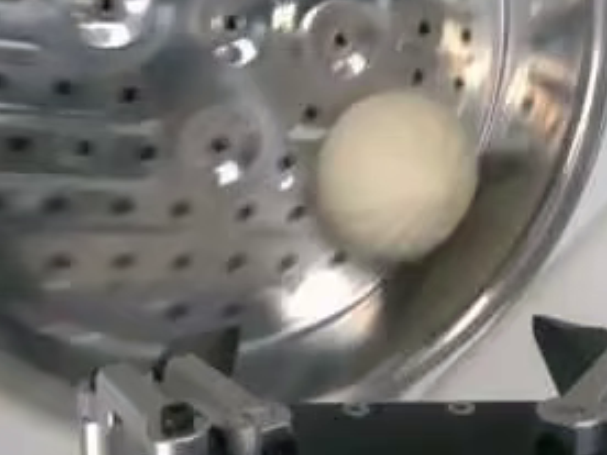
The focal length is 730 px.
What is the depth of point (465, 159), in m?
0.321
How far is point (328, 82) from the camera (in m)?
0.329
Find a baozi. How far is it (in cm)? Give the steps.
Position in the image: (396, 174)
Edges: (338, 244), (450, 105)
Size in pixels = sqrt((450 - 338)^2 + (244 - 105)^2) = 179 px
True size: about 8.1 cm
Distance = focal length * true size / size in pixels = 730 * 8.1 / 179 = 33.0 cm
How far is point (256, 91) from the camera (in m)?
0.315
